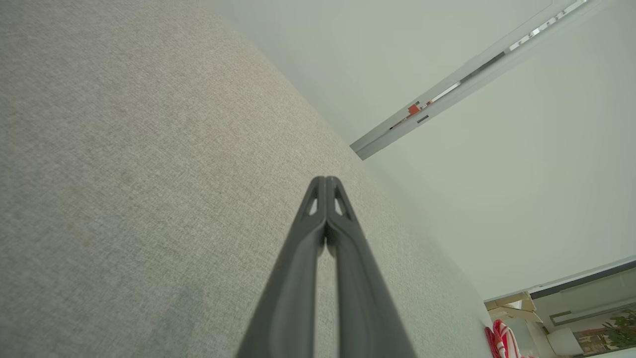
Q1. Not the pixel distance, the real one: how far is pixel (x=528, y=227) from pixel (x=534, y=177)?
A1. Roughly 0.226 m.

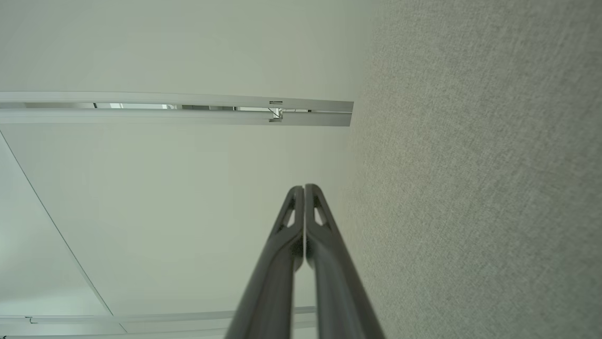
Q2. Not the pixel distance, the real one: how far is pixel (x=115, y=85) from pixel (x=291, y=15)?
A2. Roughly 0.485 m.

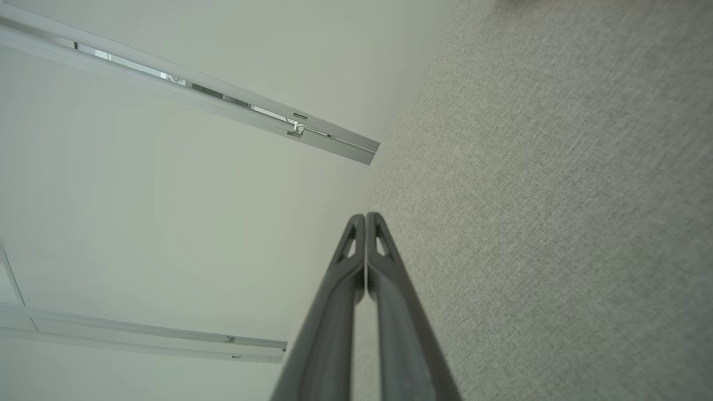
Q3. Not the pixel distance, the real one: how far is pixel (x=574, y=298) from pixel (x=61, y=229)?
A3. Roughly 1.200 m.

